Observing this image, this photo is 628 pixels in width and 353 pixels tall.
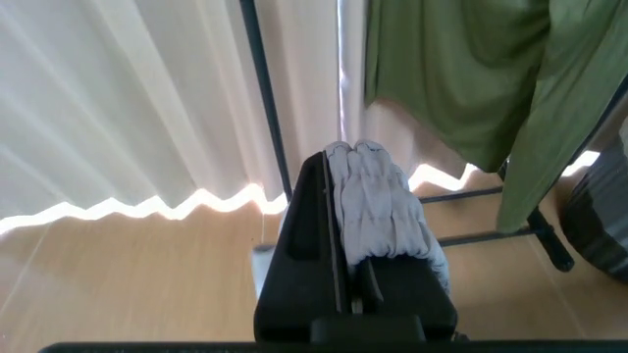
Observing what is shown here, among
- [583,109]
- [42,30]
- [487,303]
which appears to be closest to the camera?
[583,109]

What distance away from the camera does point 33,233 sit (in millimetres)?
1189

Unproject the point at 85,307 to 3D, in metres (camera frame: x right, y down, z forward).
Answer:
(-0.700, 0.420, 1.006)

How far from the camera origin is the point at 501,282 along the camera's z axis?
906 millimetres

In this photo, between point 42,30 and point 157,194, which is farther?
point 157,194

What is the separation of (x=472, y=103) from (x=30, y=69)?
3.052 ft

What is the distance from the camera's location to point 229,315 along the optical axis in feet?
3.073

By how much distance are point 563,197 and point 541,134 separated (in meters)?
0.713

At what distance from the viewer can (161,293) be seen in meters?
1.004

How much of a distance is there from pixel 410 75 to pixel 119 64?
2.165 feet

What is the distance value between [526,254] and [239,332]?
2.814ft

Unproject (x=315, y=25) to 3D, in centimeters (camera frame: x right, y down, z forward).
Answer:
(1.2, -31.5, 68.6)

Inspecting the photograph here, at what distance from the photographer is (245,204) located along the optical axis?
1.164 meters

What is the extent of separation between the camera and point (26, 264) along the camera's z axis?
1.119 meters

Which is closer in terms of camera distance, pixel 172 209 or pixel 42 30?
pixel 42 30

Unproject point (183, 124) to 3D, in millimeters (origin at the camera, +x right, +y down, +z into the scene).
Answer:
(-337, -134, 867)

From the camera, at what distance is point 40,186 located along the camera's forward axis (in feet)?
3.448

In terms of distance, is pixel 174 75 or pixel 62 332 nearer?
pixel 174 75

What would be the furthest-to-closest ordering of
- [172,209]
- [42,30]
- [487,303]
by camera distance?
[172,209], [487,303], [42,30]

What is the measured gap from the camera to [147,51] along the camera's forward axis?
69.9cm

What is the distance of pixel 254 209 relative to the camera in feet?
3.765

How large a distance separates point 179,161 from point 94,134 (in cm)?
23.6

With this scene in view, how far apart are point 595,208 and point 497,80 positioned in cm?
59.8
